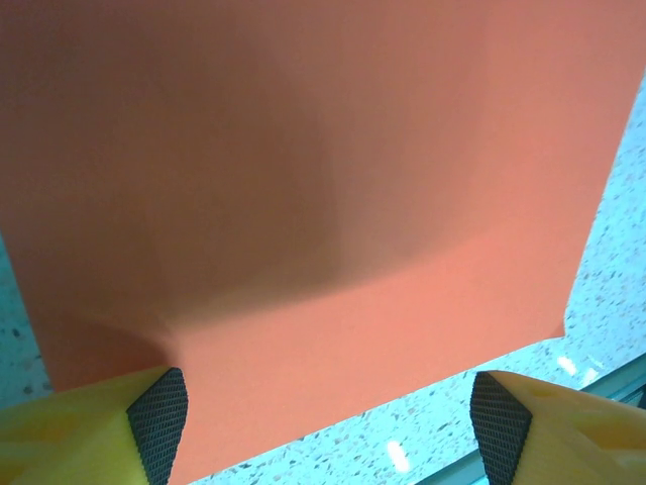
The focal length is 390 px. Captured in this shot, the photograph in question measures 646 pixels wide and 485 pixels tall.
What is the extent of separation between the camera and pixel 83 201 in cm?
7.3

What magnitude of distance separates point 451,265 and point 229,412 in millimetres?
82

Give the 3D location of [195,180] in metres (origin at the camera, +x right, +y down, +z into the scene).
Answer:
(-0.026, -0.013, 0.081)

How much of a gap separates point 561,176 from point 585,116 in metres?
0.021

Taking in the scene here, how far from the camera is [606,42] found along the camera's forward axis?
0.122 m

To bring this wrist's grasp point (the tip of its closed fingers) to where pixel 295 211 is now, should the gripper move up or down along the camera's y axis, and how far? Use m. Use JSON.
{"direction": "up", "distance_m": 0.041}

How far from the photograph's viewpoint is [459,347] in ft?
0.493

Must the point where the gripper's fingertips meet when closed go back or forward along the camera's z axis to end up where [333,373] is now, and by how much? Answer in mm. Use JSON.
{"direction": "forward", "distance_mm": 30}

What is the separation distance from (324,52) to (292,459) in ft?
0.401

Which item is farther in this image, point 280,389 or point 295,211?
point 280,389

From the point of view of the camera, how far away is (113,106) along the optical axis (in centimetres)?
6.9

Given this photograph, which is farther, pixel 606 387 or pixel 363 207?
pixel 606 387

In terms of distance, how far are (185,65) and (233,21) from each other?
1.2 centimetres

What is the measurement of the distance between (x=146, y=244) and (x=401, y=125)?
6.6 centimetres

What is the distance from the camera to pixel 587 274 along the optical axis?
0.176 m

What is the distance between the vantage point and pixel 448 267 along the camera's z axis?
12.9 cm

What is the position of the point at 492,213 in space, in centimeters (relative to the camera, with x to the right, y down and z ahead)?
(5.5, -0.9, 12.8)

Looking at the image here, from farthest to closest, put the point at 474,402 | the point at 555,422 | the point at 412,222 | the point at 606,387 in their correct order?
the point at 606,387, the point at 412,222, the point at 474,402, the point at 555,422

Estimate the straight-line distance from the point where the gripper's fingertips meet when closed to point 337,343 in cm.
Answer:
2.6

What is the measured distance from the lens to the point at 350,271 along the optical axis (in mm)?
110

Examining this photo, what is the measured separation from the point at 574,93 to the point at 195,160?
0.120 meters

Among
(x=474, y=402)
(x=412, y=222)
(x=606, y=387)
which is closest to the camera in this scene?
(x=474, y=402)

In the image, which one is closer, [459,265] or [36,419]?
[36,419]

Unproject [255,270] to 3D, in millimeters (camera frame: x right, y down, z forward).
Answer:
(-16, 7, 96)

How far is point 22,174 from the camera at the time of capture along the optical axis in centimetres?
6.7

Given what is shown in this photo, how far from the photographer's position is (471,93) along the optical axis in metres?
0.105

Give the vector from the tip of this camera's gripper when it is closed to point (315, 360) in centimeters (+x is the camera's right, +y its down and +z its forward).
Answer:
(-0.4, 0.1, 2.4)
